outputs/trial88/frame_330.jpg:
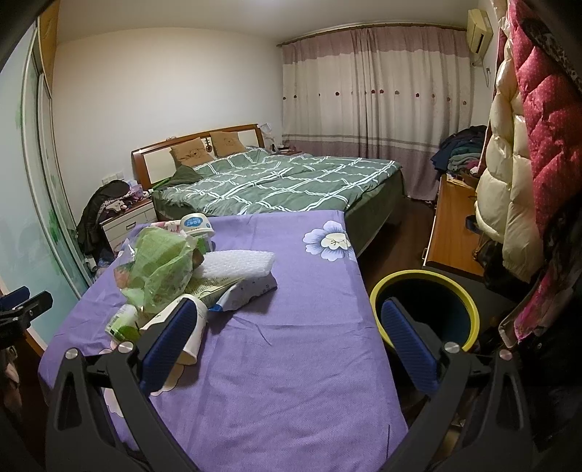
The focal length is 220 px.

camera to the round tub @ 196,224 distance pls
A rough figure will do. 46 cm
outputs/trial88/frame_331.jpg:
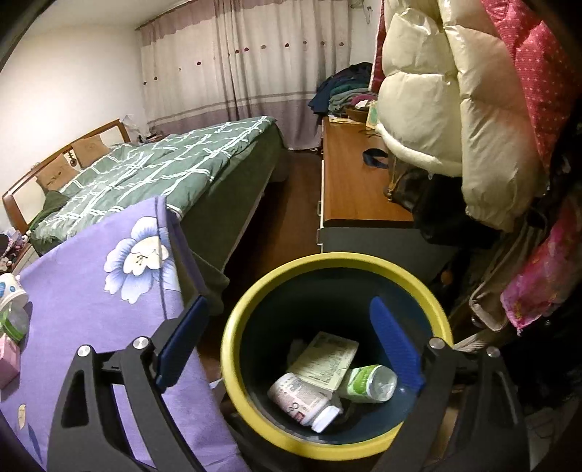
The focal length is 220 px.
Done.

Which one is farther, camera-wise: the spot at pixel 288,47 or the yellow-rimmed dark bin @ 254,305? the spot at pixel 288,47
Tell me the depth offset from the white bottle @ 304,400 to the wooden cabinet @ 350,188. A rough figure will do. 46 cm
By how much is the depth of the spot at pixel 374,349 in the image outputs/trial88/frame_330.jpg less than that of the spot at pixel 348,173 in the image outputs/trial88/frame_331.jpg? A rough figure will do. 52 cm
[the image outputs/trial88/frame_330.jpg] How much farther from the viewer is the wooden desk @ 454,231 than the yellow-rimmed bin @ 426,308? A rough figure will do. 37 cm
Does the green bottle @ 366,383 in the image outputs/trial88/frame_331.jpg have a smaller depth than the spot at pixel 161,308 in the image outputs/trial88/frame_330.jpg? yes
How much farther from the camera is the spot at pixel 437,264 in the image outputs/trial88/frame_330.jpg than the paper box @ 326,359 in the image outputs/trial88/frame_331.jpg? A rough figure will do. 35 cm
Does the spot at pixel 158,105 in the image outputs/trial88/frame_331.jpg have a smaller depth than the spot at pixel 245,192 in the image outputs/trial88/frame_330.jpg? no
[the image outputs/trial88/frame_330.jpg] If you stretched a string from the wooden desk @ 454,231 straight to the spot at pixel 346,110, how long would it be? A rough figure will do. 268 cm
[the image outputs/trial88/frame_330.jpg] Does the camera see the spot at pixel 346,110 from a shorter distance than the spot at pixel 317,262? no
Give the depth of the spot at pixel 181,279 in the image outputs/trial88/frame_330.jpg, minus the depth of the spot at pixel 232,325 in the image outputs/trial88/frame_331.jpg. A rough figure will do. 9 cm
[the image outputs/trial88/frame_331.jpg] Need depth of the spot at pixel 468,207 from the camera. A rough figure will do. 18 cm
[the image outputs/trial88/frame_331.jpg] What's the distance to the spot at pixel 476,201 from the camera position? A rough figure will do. 17 cm
